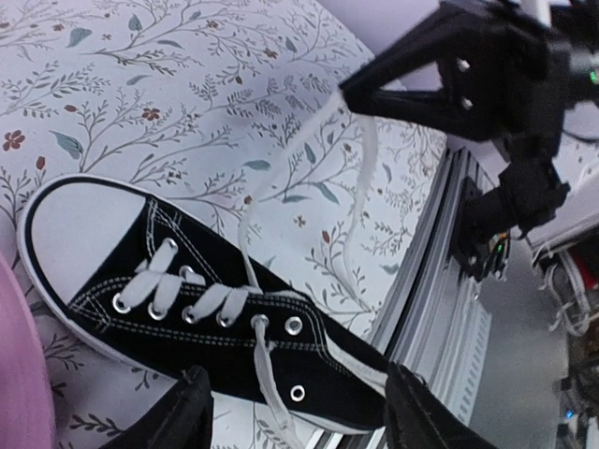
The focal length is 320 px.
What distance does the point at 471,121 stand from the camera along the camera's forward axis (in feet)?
0.457

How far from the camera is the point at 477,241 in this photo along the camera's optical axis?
0.384 m

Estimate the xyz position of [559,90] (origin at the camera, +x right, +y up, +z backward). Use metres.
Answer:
(0.109, 0.054, -0.094)

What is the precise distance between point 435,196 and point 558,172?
169 mm

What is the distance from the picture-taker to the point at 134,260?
13.5cm

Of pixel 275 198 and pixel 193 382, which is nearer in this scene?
pixel 193 382

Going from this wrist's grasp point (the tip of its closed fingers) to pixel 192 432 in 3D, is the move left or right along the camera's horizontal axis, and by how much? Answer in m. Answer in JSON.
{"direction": "left", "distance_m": 0.032}

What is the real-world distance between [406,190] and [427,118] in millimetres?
216

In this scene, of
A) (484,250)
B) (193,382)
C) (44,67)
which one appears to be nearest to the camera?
(193,382)

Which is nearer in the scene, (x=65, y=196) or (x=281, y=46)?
(x=65, y=196)

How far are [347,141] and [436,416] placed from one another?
0.991ft

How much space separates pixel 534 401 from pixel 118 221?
0.596 m

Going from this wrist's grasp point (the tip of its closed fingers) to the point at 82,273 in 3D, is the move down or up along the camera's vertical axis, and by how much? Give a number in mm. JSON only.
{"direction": "up", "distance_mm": 28}

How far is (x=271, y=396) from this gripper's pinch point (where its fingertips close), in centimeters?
6.2

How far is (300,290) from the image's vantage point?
22.2 cm

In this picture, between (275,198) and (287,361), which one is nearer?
(287,361)

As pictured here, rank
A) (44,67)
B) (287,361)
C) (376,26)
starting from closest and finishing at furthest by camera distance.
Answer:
1. (287,361)
2. (44,67)
3. (376,26)

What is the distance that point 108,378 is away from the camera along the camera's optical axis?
13.2 centimetres

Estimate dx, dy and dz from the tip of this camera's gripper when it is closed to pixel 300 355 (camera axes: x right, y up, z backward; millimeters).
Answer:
(2, -19, -63)

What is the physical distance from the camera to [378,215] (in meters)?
0.307

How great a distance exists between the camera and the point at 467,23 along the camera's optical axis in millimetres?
109

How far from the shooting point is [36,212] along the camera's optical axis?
11.3 centimetres

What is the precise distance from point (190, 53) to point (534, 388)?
0.662 meters

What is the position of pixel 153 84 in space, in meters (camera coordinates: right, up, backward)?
(-0.116, 0.110, -0.226)

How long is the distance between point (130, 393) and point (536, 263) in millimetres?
751

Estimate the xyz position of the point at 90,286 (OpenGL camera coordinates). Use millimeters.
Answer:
(-90, -29, -117)

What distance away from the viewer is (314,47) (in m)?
0.395
